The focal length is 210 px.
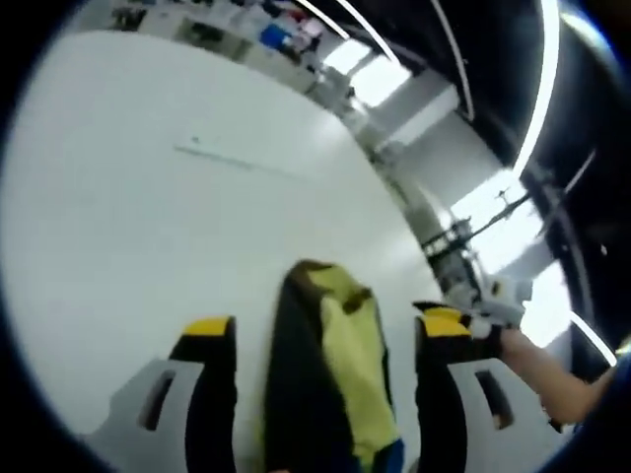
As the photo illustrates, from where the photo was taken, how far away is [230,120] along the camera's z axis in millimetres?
324

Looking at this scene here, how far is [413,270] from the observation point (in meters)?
0.537

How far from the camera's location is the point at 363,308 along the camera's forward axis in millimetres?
258

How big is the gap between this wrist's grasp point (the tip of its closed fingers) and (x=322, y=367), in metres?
0.079

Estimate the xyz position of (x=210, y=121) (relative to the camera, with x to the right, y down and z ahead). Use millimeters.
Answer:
(-193, -185, 283)

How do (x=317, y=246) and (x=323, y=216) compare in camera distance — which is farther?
(x=323, y=216)

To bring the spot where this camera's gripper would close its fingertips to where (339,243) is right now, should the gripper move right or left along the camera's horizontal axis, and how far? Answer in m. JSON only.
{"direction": "right", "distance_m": 0.029}

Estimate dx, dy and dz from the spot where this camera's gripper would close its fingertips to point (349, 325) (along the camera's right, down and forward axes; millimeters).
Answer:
(32, 60, 101)

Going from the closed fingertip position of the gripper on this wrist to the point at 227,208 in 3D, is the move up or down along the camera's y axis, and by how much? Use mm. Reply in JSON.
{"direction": "up", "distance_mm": 77}

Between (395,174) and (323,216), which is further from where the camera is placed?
(395,174)

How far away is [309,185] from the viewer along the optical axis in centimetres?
39.2

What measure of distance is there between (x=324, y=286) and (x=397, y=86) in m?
6.349

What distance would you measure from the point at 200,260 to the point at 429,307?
0.990 feet

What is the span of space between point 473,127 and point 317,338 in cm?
566.2

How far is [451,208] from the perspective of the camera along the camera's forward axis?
13.811ft

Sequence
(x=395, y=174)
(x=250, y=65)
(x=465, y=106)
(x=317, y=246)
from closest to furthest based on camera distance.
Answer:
(x=317, y=246)
(x=250, y=65)
(x=465, y=106)
(x=395, y=174)

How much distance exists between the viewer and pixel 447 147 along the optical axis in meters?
4.163

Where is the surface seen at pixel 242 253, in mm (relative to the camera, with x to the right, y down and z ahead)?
(-87, 24, 211)

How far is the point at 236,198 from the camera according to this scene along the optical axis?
0.807 feet

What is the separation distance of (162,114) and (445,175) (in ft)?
17.148

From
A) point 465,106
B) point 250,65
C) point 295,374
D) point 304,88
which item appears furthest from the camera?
point 465,106

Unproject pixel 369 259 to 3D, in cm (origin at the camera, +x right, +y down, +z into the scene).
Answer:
(8.7, 5.6, 39.7)

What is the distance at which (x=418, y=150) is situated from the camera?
4.625m

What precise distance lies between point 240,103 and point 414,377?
0.666m

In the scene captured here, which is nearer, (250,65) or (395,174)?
(250,65)

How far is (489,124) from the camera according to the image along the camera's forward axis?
10.606ft

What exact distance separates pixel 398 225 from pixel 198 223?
0.596 m
